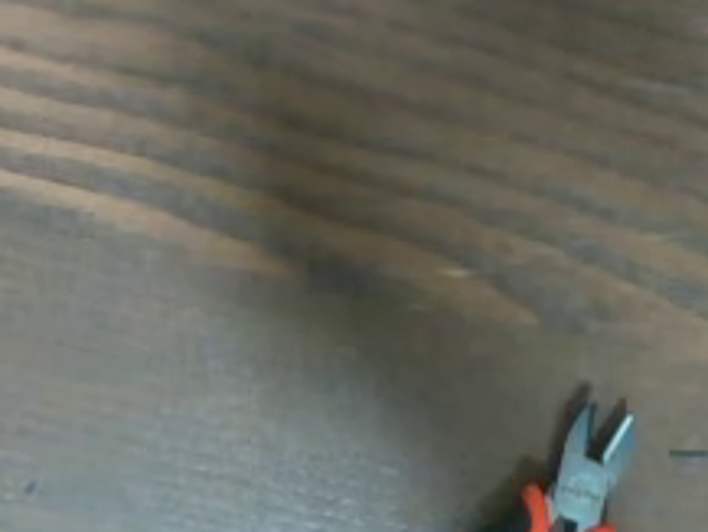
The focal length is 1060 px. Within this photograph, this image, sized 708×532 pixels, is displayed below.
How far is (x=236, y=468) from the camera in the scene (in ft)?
0.862

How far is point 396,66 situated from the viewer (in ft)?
0.913

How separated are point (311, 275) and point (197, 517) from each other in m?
0.064

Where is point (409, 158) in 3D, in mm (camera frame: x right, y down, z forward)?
(15, -27, 274)

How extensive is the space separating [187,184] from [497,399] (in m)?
0.093

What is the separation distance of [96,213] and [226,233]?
0.031 meters

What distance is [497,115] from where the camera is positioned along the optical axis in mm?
276

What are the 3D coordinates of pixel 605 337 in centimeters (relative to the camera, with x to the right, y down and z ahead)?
(6.4, 1.8, 26.6)

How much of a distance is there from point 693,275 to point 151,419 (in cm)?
13.9

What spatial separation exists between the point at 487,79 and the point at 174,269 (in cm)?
9.2

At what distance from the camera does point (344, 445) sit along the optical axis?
10.36 inches

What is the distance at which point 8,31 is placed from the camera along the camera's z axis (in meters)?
0.281

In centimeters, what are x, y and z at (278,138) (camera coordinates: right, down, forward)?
(-1.7, -3.2, 27.6)

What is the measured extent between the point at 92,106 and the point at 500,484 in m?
0.136

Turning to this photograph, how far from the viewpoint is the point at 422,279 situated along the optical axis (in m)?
0.269

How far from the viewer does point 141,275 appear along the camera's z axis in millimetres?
271

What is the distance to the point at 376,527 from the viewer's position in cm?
26.0

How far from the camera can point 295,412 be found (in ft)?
0.868
